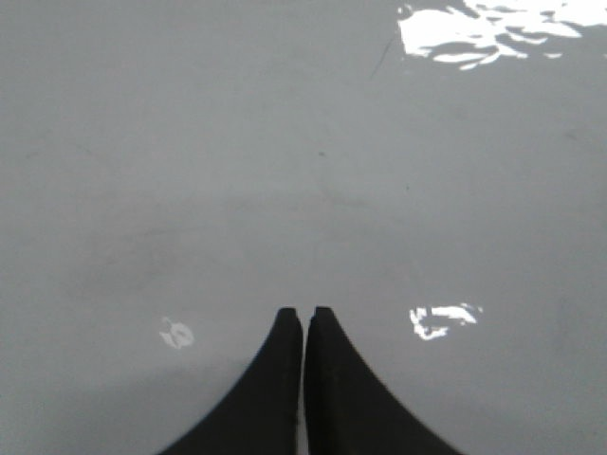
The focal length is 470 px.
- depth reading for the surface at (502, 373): 13.6 centimeters
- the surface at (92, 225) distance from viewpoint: 16.0 centimeters
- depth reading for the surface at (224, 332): 14.9 centimeters
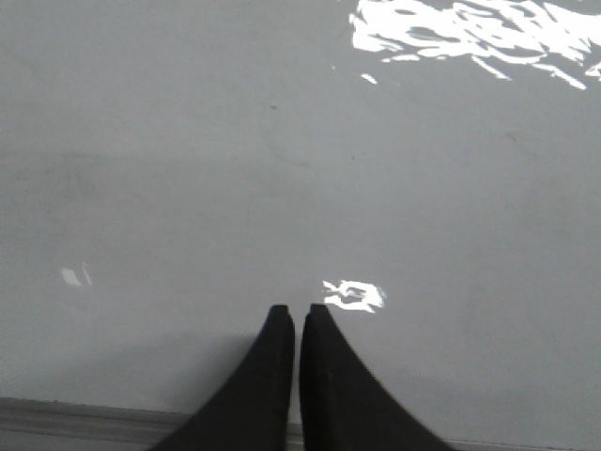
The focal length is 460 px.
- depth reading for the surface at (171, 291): 13.4 centimeters
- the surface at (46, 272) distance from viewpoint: 13.3 centimeters
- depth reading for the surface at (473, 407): 13.8 centimeters
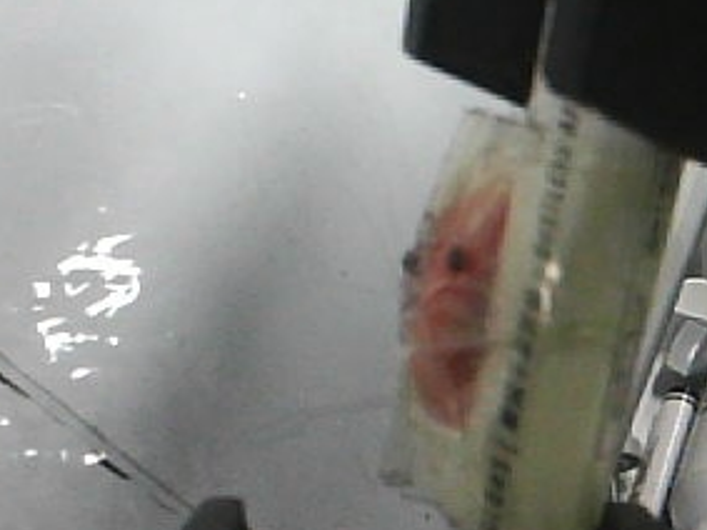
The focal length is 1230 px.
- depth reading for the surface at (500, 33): 12.0 centimeters
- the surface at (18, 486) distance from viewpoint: 18.2 centimeters
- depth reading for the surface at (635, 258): 11.1 centimeters
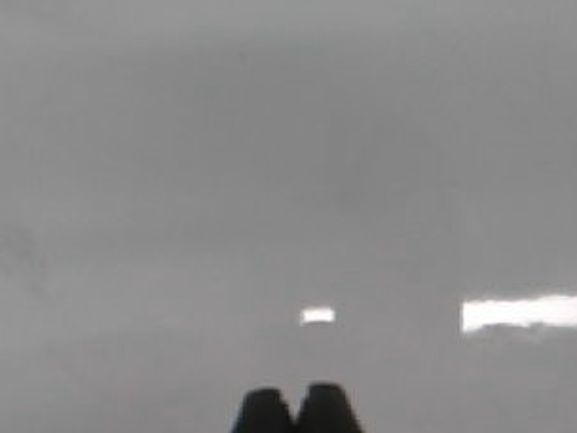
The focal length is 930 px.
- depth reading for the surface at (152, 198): 17.4 centimeters
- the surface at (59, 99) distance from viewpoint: 17.6 centimeters
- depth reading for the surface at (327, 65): 17.0 centimeters
